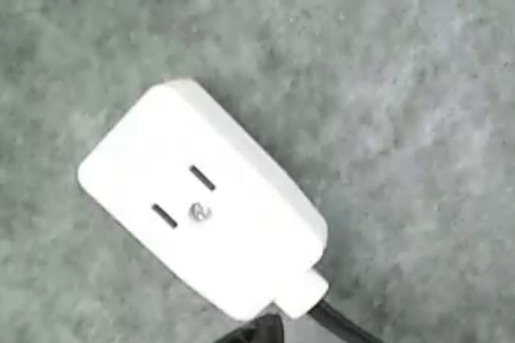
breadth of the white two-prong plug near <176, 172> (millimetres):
32
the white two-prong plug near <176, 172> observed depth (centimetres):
14.1
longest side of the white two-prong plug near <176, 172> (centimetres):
5.8
